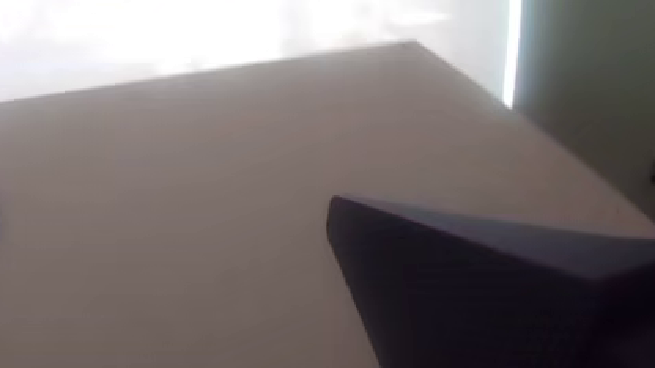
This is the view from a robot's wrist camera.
[INFO] nearest pick (the spot at pixel x=463, y=280, the spot at pixel x=255, y=43): the spot at pixel x=463, y=280
[INFO] dist the spot at pixel x=55, y=104 to the spot at pixel x=373, y=268: 48 centimeters
[INFO] how much farther the spot at pixel x=205, y=148 is than the spot at pixel x=373, y=268: 31 centimeters
[INFO] nearer to lens (the spot at pixel x=55, y=104 / the spot at pixel x=19, y=194): the spot at pixel x=19, y=194
[INFO] the spot at pixel x=104, y=184 distance to camera: 36 centimeters
[INFO] distance between the spot at pixel x=104, y=184 and the spot at pixel x=19, y=194: 7 centimeters
